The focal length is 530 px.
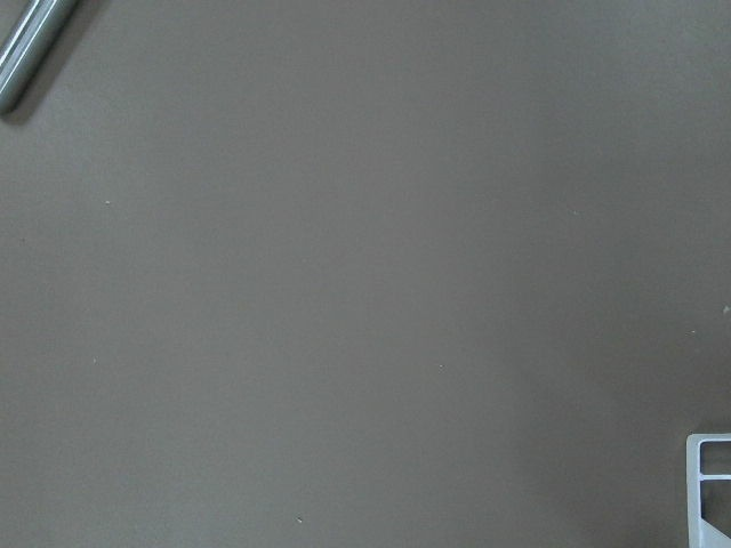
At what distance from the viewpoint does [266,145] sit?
394mm

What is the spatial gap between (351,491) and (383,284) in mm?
151

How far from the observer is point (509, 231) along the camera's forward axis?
1.270ft

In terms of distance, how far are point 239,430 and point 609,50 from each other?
38.9cm

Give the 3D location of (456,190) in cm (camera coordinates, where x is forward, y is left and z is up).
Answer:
(38.9, -6.6, 6.4)

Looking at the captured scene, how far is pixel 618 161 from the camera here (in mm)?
386

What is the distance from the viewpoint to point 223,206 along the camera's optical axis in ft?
1.29

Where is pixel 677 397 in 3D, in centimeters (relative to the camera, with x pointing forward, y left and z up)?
(38.0, -22.3, -8.7)

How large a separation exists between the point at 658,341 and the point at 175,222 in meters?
0.36

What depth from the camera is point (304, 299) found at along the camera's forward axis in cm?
38.9

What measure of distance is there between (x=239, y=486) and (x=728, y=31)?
0.49 meters

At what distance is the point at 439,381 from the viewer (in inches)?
15.15

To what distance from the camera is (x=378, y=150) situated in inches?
15.42

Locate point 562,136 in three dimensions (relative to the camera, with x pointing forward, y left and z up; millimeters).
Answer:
(388, -144, 103)

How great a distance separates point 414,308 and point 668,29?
0.28 m

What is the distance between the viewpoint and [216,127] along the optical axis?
395mm

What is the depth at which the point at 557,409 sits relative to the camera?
0.38 meters

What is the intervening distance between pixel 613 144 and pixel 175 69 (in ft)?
1.08
